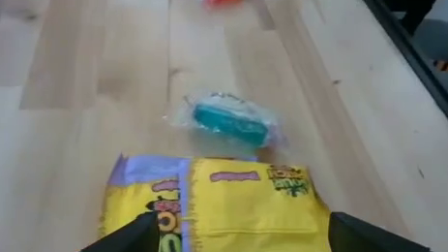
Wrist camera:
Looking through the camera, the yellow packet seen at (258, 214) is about 13.9 cm away.
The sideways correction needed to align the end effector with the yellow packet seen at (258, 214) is 0.8 cm right.
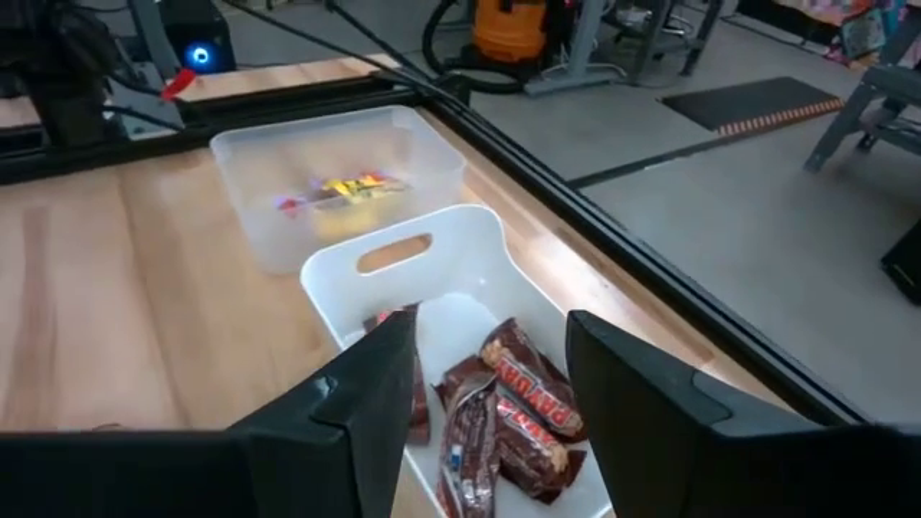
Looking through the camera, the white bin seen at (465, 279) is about 36.1 cm away.
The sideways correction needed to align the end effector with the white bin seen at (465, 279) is 0.6 cm left.
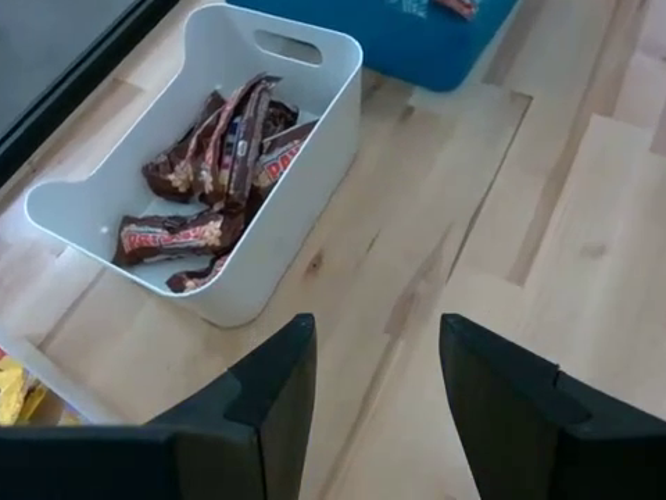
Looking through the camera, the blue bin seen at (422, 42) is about 32.3 cm away.
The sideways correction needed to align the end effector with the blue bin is 5.0 cm right.
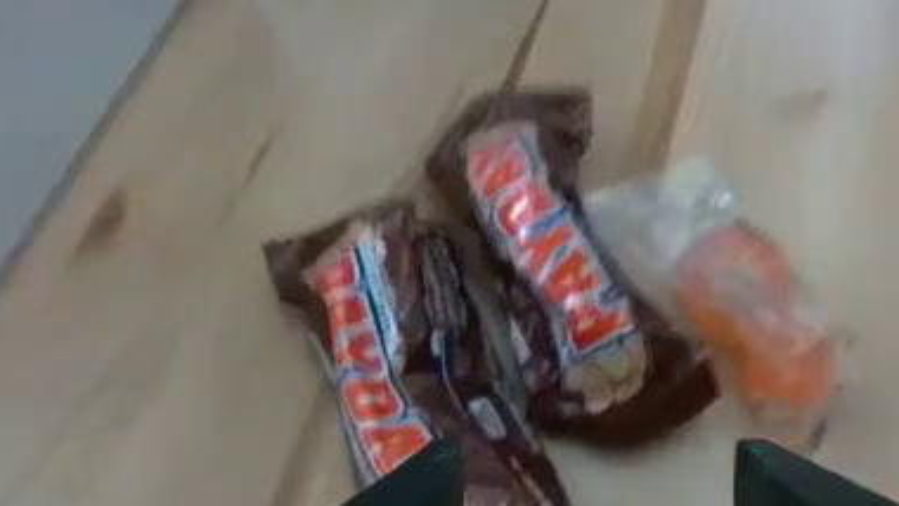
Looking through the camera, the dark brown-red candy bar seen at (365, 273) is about 15.3 cm away.
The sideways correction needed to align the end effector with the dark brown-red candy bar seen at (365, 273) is 4.3 cm left.
